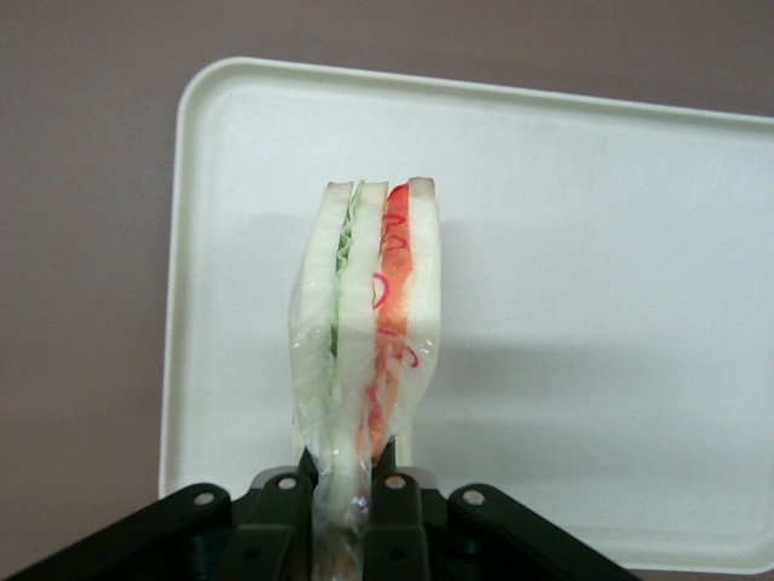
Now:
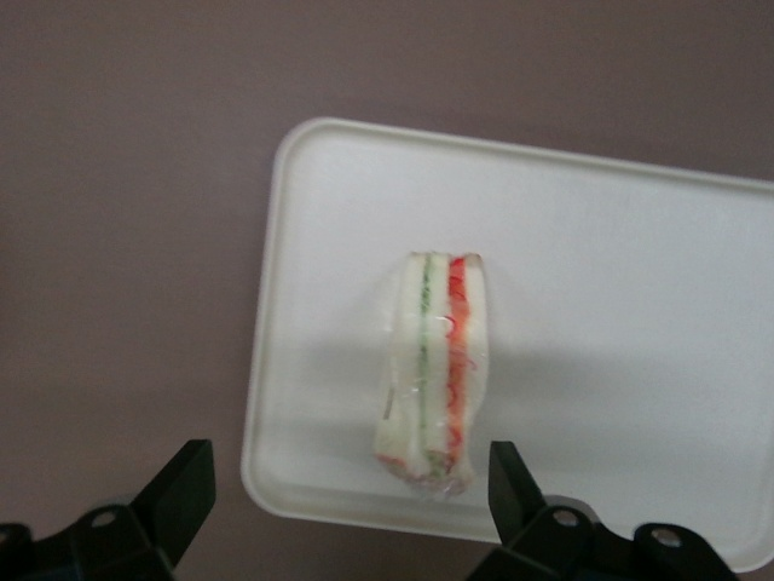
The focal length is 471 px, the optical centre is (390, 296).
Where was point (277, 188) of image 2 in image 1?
[182, 146]
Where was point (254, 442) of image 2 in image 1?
[173, 460]
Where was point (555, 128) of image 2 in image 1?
[515, 63]
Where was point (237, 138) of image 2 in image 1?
[130, 88]
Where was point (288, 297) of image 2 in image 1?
[204, 280]
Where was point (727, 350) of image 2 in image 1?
[727, 316]
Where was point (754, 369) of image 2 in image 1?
[758, 337]
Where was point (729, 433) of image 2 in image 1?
[734, 413]
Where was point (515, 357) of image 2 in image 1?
[483, 339]
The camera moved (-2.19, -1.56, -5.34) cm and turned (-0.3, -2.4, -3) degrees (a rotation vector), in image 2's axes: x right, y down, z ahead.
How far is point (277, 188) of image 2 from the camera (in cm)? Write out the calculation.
Same point in image 1: (182, 146)
Lens distortion: small
With the camera's turn undone = (182, 146) rotated by (0.3, 2.4, 3) degrees = (213, 136)
Shift in x = 213 - 277 = -64 px
Pixels from centre = 213 - 390 = -177 px
Depth = (focal length * move right - pixels from centre * move ahead) / shift = (471 * (-2.19) - (-177) * (-5.34)) / (-64) = (-1031.49 - 945.18) / (-64) = -1976.67 / (-64) = 30.9 cm
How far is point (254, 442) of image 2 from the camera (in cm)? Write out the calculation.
Same point in image 1: (173, 460)
Lens distortion: small
With the camera's turn undone = (173, 460) rotated by (0.3, 2.4, 3) degrees = (189, 443)
Shift in x = 189 - 254 = -65 px
Pixels from centre = 189 - 390 = -201 px
Depth = (focal length * move right - pixels from centre * move ahead) / shift = (471 * (-2.19) - (-201) * (-5.34)) / (-65) = (-1031.49 - 1073.34) / (-65) = -2104.83 / (-65) = 32.4 cm
